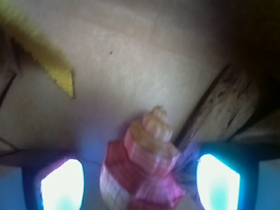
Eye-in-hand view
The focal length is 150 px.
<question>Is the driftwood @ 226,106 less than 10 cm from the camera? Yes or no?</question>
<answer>yes</answer>
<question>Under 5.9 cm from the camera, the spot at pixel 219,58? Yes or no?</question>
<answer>no</answer>
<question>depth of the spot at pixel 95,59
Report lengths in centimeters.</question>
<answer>~7 cm</answer>
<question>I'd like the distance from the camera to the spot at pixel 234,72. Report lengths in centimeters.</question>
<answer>~8 cm</answer>
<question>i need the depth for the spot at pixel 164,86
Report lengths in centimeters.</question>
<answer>~8 cm</answer>
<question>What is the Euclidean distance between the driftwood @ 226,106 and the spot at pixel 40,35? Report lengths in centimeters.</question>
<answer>~10 cm</answer>
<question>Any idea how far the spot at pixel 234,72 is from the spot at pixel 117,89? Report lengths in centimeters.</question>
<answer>~6 cm</answer>
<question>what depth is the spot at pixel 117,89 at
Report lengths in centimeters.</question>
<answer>~7 cm</answer>
